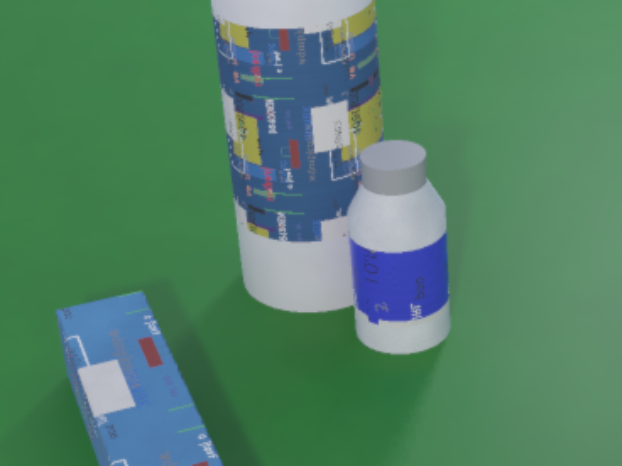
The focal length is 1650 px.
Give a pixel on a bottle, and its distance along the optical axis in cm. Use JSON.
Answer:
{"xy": [398, 252], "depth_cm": 74.9}

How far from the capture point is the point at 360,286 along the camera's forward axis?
77.0cm

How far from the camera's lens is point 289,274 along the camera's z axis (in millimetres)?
806

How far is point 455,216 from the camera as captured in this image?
0.89 metres

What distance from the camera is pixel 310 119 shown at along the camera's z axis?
763mm

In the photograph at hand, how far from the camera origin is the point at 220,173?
0.95 m

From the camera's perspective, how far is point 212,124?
1.01 meters

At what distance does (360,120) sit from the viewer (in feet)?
2.55
